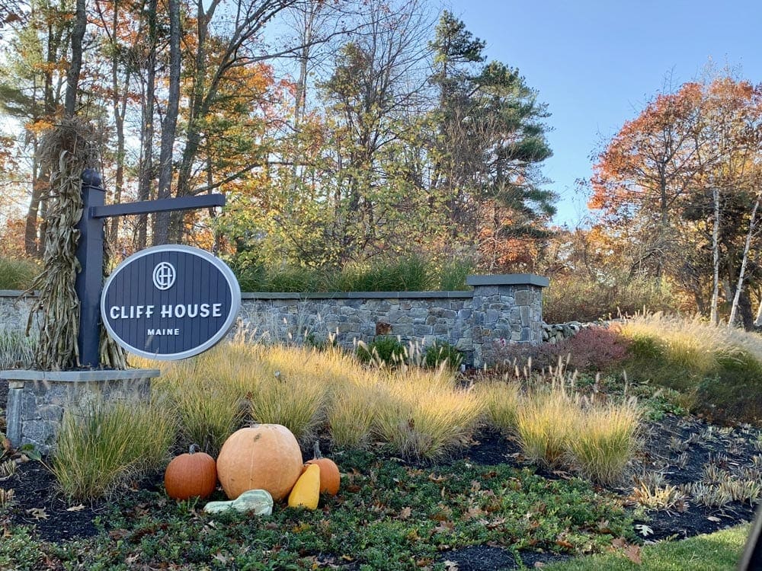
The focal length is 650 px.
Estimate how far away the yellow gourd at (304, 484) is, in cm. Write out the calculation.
Opposite edges: (308, 463), (308, 509)
Physical size: about 31.8 cm
Size in pixels = 509 - 463 = 46 px
Depth = focal length * physical size / size in pixels = 650 * 31.8 / 46 = 449.3 cm
